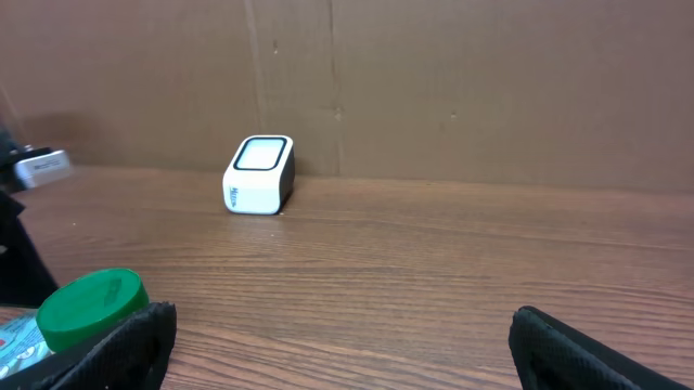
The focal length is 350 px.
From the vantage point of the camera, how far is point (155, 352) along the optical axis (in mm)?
87

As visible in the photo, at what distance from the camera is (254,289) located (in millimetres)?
380

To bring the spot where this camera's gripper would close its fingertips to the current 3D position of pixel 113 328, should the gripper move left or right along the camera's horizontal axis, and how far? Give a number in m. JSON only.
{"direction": "left", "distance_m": 0.049}

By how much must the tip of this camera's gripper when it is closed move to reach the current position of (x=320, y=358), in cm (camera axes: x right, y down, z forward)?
(-2.0, 10.4, 20.2)

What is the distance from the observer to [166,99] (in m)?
0.678

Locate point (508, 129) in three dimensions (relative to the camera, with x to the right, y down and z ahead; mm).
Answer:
(258, -101, 551)

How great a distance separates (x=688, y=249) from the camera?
1.330 ft

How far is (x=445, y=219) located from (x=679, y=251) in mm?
263

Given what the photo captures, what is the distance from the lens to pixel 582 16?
46.9 centimetres

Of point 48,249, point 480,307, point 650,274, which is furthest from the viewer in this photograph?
point 48,249

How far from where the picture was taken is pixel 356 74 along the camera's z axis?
0.572m

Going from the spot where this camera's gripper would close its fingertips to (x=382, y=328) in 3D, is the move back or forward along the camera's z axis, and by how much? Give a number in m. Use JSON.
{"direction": "forward", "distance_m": 0.228}

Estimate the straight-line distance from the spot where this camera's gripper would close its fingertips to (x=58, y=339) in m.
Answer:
0.224

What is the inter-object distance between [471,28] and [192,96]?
0.498 metres

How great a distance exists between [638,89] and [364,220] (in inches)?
16.72

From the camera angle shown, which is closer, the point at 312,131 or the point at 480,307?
the point at 480,307

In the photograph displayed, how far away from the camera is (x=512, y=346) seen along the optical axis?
9.6 centimetres

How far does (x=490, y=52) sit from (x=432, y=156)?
0.180 m

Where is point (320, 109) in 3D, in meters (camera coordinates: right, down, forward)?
(-0.041, -0.146, 0.611)

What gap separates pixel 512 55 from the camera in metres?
0.508

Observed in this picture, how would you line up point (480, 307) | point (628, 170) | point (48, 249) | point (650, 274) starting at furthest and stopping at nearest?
point (628, 170) > point (48, 249) > point (650, 274) > point (480, 307)

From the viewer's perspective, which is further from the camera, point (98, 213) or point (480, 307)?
point (98, 213)

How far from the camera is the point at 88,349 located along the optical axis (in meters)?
0.066

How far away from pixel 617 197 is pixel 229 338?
1.869ft

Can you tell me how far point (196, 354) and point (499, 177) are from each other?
1.665 ft

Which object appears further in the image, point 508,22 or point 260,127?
point 260,127

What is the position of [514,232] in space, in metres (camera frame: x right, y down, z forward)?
(0.222, 0.050, 0.456)
